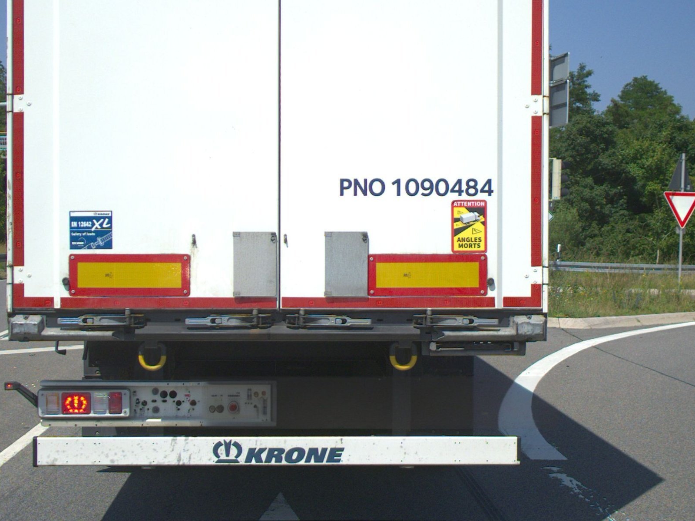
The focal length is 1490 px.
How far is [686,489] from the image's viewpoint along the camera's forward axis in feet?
30.2

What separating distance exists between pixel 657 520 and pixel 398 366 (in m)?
1.77

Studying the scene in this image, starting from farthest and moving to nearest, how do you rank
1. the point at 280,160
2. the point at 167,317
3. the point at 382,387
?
the point at 382,387 → the point at 280,160 → the point at 167,317

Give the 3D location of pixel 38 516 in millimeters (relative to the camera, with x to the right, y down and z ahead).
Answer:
(-1617, 1329, 7770)

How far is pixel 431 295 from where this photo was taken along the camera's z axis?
697 centimetres

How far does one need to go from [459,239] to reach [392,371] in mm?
2185

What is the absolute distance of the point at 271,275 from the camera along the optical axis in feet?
23.7

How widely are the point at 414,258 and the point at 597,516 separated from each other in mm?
2009

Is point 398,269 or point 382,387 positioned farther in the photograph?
point 382,387

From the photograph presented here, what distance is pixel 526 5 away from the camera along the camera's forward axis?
700cm

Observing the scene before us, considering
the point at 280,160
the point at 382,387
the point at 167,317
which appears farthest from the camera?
the point at 382,387

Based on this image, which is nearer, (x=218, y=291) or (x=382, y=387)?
(x=218, y=291)

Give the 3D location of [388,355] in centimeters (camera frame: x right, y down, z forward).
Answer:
(25, 57, 896)

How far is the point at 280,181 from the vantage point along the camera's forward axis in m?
7.26

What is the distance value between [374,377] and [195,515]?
6.72 ft

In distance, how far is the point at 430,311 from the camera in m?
6.98

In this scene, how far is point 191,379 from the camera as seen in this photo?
9.50 metres

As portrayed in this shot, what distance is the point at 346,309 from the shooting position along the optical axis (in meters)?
6.97

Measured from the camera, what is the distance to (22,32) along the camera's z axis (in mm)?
6964

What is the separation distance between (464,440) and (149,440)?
2.00 m

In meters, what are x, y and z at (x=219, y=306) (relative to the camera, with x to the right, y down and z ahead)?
(-0.60, 0.21, 6.95)

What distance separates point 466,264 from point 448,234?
0.29m
